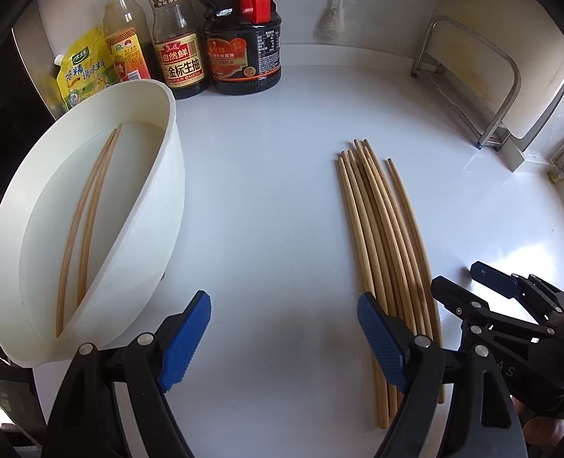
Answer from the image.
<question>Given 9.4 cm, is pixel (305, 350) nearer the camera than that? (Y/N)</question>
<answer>N</answer>
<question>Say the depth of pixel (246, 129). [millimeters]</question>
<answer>about 232 mm</answer>
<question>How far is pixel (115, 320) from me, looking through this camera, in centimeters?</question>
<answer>about 10.0 cm</answer>
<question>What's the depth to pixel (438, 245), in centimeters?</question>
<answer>about 17.3 cm</answer>
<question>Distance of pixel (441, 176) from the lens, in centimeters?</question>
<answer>about 20.9 cm</answer>
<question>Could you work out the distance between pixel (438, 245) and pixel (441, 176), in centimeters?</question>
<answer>about 9.2 cm</answer>
